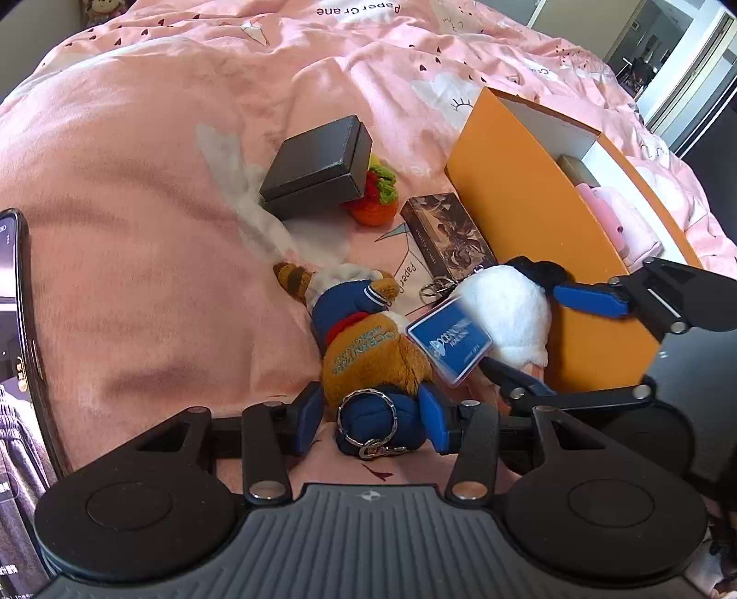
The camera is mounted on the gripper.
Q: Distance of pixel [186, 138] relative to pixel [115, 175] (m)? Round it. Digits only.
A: 0.06
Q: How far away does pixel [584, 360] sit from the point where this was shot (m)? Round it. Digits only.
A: 0.18
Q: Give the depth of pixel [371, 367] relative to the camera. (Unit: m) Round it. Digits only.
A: 0.14
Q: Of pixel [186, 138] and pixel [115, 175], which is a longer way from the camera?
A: pixel [186, 138]
